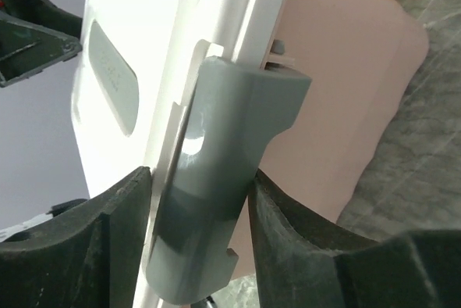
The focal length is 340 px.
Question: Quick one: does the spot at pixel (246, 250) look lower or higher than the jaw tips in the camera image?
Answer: lower

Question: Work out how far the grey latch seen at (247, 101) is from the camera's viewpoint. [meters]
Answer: ~0.110 m

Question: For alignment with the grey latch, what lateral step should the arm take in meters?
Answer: 0.018 m to the right

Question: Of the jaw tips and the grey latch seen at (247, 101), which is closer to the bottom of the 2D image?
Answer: the jaw tips

